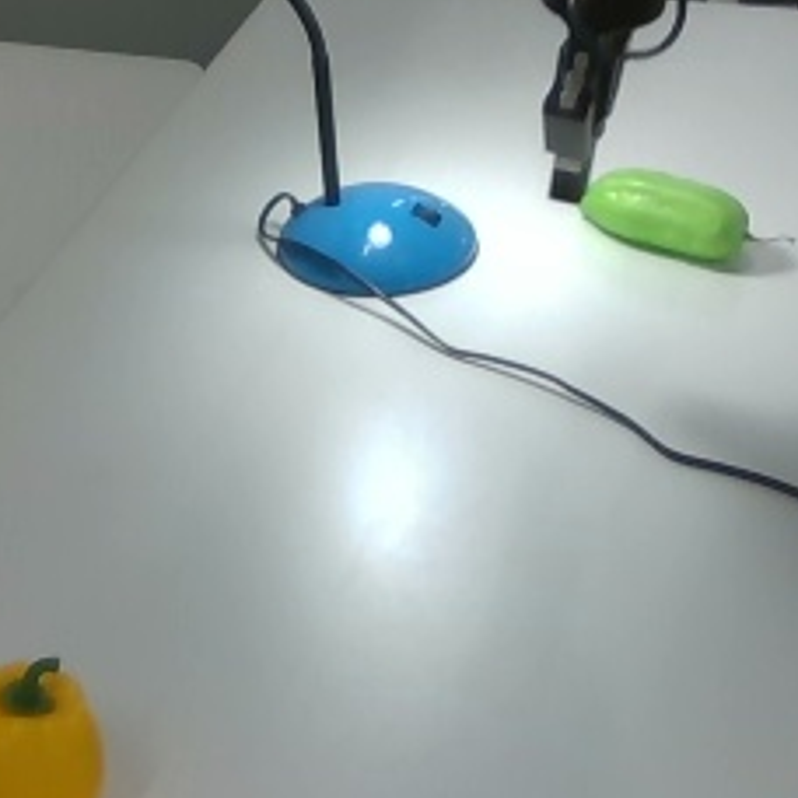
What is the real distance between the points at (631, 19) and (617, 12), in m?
0.011
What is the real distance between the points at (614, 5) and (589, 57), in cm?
3.4
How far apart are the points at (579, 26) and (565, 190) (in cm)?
12.3
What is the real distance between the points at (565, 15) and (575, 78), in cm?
3.7
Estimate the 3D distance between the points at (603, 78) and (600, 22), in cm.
4.7
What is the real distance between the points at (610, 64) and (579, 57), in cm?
2.5
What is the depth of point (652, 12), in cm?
124.1
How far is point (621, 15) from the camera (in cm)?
123.0
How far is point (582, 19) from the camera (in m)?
1.234
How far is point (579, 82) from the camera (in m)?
1.250
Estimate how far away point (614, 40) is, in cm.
128.4
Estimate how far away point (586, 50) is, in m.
1.245
